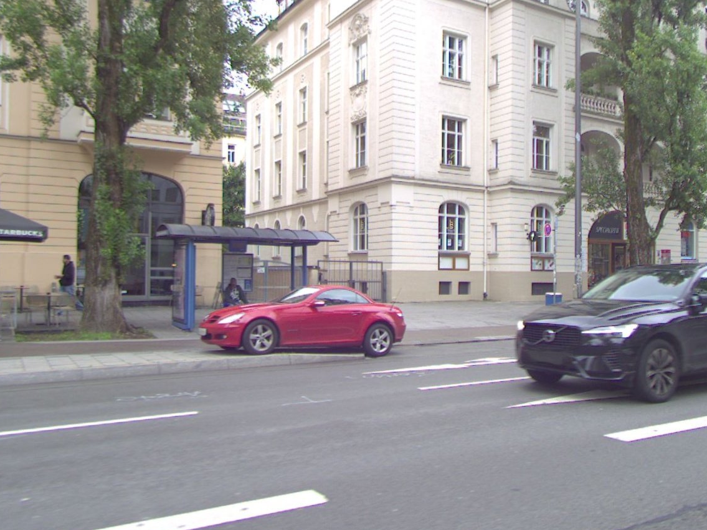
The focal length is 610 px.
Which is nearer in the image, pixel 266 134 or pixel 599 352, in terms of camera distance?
pixel 599 352

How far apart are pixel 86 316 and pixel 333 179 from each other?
19340mm

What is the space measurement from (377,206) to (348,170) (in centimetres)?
326

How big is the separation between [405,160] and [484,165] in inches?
186

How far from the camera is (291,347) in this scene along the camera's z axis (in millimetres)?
10871

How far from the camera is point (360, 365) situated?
971cm

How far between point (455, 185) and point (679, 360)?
22424 millimetres

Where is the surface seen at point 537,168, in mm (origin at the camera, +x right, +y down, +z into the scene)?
(9048, -4582, 30128)

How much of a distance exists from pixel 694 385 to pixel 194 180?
18899 millimetres

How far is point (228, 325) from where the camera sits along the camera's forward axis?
34.3 ft

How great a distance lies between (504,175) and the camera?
29301 mm

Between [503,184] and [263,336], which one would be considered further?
[503,184]

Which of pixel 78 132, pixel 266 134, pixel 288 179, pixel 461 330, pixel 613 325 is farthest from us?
pixel 266 134

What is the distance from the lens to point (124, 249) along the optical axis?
47.0 feet

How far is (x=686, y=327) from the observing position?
7627mm

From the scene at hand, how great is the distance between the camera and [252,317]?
419 inches

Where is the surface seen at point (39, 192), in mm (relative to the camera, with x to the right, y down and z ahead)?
(-10469, -2325, 20475)

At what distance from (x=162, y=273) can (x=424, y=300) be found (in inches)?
415

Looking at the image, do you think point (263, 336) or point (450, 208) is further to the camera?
point (450, 208)

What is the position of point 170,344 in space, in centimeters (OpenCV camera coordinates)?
(-343, 143, 1150)

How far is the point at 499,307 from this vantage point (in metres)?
23.2

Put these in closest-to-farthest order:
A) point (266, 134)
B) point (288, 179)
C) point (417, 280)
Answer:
point (417, 280)
point (288, 179)
point (266, 134)

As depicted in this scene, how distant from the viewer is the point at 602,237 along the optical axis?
1287 inches
